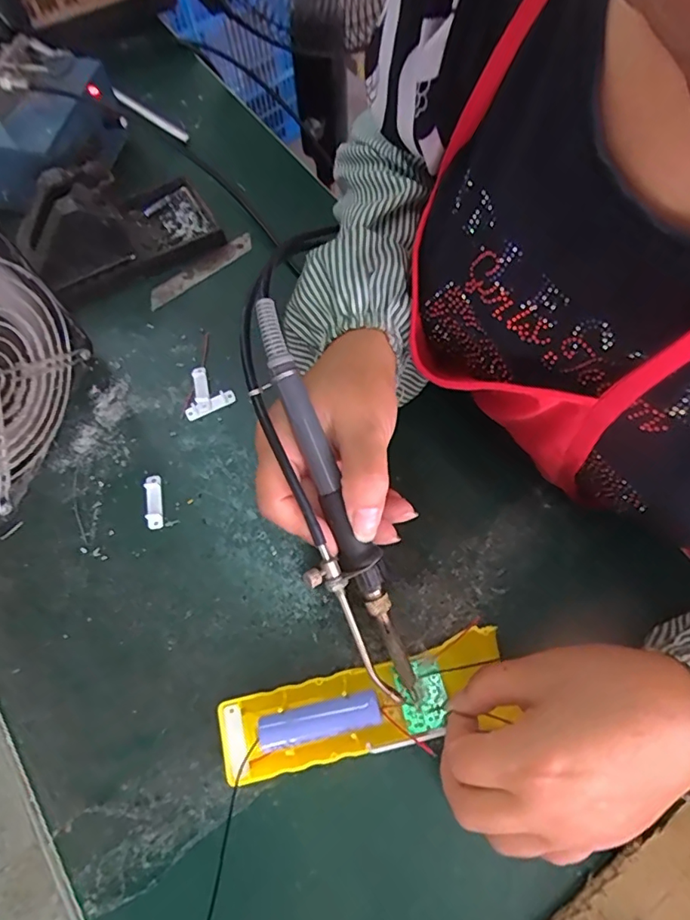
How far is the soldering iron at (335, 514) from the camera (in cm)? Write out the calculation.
Edges: (255, 314), (417, 701)
Real size parallel to the image plane ≈ 19.9 cm
Size in pixels = √((417 − 255)² + (701 − 314)²) = 420 px
Focal length ≈ 520 px
Distance from the camera = focal length × real size ÷ size in pixels = 520 × 19.9 ÷ 420 = 24.6 cm
